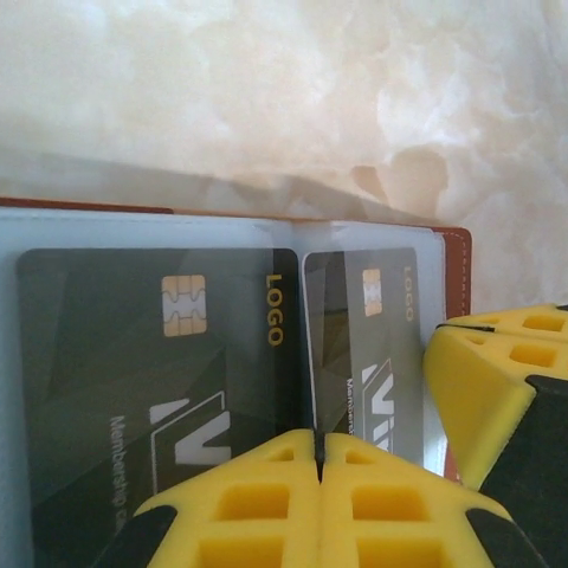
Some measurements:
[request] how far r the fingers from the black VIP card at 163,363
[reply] 1.5 inches
